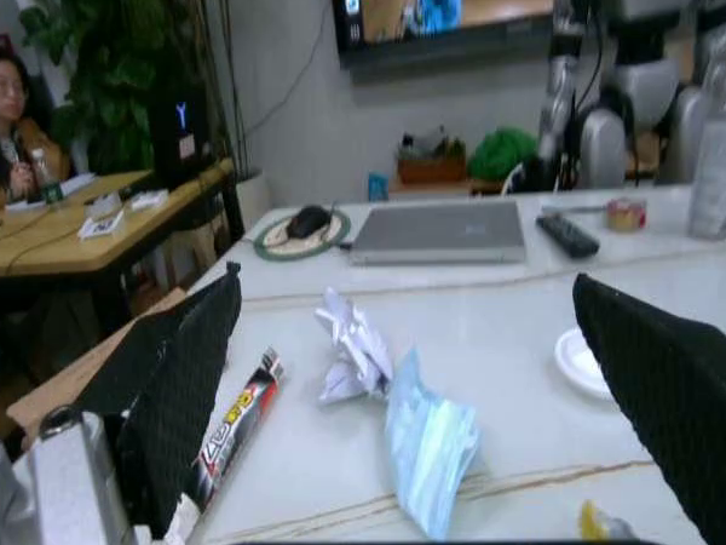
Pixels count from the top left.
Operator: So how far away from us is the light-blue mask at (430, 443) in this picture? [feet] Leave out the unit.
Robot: 1.2
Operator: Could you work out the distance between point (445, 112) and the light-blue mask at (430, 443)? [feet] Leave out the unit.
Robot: 7.5
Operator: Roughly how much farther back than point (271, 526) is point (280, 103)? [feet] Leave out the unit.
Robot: 7.5
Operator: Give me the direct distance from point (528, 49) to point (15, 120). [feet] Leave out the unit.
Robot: 8.4
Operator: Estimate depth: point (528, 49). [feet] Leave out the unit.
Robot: 7.2
